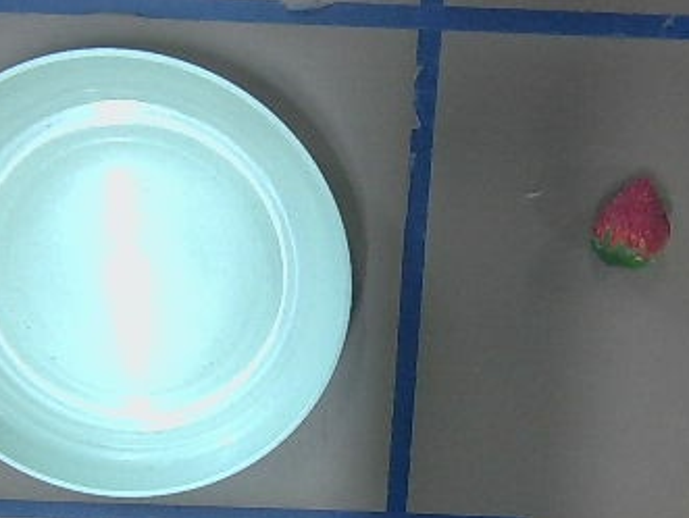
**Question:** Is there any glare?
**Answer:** Yes, there is a bright, washed-out streak of glare on the plate.

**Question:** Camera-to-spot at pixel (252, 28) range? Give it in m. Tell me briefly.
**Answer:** Approximately 0.41m.

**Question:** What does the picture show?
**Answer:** It shows an empty pale turquoise plate and a single strawberry on a grey surface marked with blue tape.

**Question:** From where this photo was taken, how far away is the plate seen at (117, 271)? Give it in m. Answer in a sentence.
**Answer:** It's about 0.43m away.

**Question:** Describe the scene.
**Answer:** A pale turquoise plate, cut off by the left edge, sits empty on a grey surface. Blue tape divides the surface into sections, and a red strawberry with a green top lies in the section to the right of the plate.

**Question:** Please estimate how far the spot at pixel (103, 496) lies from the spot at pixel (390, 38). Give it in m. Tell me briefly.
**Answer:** About 0.25m apart.

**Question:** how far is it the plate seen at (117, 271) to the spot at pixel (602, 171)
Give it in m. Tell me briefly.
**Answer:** Around 0.22m.

